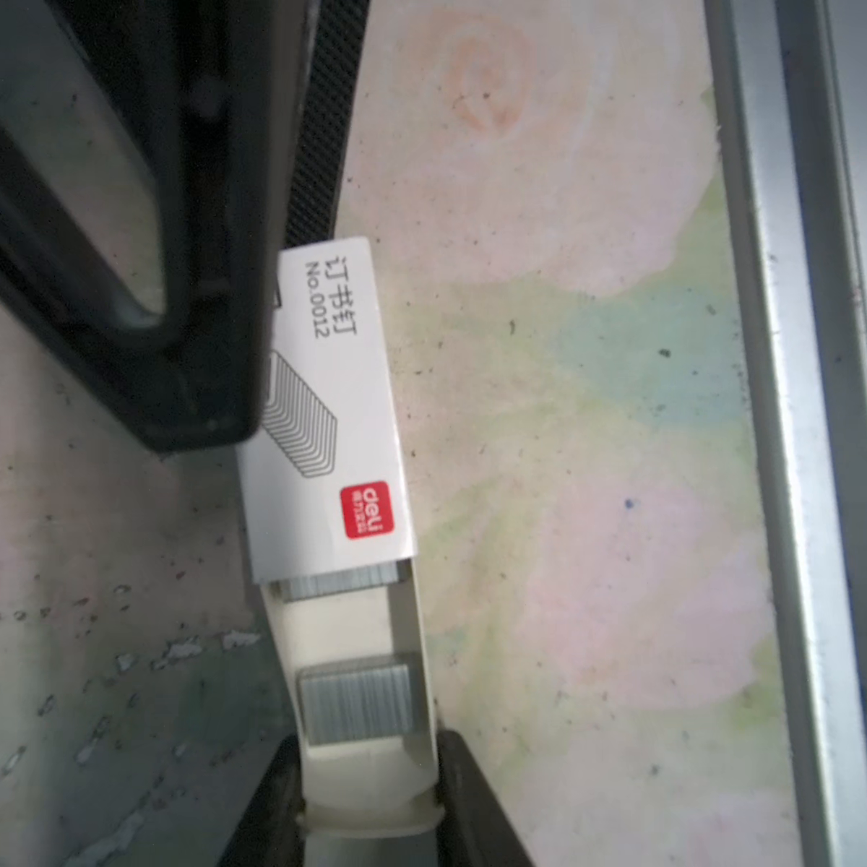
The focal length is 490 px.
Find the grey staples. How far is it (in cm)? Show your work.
Pixel: (358, 701)
Opposite edges: (298, 706), (426, 691)
Size in pixels = sqrt((426 - 298)^2 + (706 - 691)^2) = 129 px
Actual size ≈ 2.3 cm
Distance from the camera = focal length * actual size / size in pixels = 490 * 2.3 / 129 = 8.7 cm
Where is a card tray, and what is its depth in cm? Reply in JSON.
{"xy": [345, 631], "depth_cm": 9.2}
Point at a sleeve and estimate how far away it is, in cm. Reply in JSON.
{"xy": [338, 391], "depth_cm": 8.5}
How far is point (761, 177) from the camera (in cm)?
10.2
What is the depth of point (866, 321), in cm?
9.9
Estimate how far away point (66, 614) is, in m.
0.105
